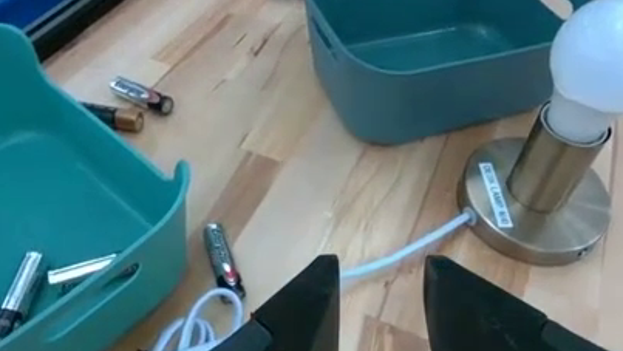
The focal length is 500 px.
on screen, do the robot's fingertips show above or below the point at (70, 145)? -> below
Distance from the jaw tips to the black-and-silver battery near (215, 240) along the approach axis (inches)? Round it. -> 7 inches
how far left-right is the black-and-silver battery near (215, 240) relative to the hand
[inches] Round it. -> left: 3 inches
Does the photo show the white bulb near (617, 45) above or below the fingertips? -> above
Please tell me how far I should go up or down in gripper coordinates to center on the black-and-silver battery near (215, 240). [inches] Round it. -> down: 3 inches
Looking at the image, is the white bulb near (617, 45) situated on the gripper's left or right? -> right
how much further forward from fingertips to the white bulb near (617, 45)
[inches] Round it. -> 6 inches
